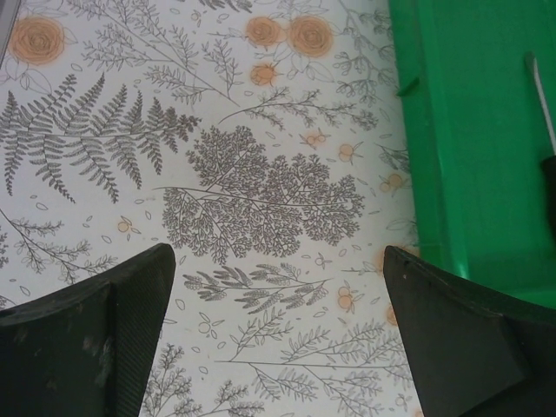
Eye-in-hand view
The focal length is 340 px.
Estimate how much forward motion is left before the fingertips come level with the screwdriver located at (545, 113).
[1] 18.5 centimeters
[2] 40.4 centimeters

1

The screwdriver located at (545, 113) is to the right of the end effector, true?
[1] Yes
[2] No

1

